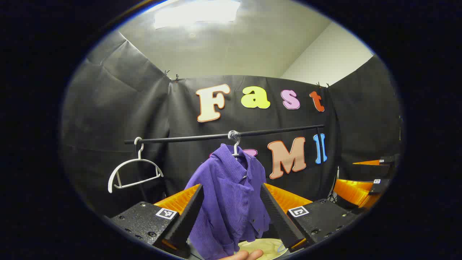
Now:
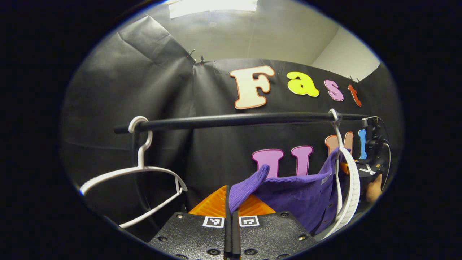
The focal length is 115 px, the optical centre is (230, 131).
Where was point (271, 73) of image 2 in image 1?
[227, 90]
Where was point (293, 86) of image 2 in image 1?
[245, 101]
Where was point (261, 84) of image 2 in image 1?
[217, 101]
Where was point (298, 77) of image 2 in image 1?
[253, 91]
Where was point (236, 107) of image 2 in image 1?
[198, 120]
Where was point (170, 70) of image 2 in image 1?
[150, 94]
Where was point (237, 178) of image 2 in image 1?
hidden
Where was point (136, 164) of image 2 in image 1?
[138, 158]
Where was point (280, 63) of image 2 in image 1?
[240, 79]
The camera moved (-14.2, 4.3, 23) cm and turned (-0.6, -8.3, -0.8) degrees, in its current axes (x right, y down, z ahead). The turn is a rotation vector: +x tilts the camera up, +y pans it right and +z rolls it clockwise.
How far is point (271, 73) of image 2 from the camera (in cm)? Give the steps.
Same point in image 1: (227, 90)
Lens distortion: too large to triangulate
Depth ~ 59.5 cm
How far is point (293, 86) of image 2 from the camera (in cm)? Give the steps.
Same point in image 1: (245, 101)
Lens distortion: too large to triangulate
Depth ~ 58.2 cm
